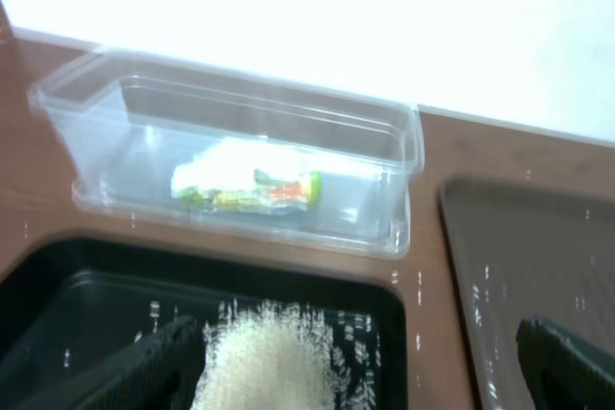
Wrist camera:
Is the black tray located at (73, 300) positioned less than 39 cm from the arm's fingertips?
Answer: yep
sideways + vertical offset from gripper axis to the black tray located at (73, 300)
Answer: left: 21.2 cm, down: 11.0 cm
